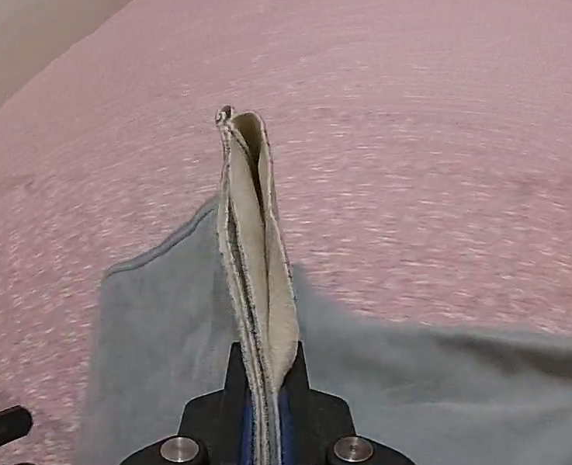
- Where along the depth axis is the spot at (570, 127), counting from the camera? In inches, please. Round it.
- Looks like 17 inches.
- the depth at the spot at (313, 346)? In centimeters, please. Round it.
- Maybe 31 centimeters.
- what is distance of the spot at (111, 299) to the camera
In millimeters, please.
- It's 362 millimeters away.
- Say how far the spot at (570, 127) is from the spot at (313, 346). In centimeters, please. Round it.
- Around 36 centimeters, point to point.
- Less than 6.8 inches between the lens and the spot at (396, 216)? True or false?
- false
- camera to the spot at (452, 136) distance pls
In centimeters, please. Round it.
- The depth is 45 centimeters.
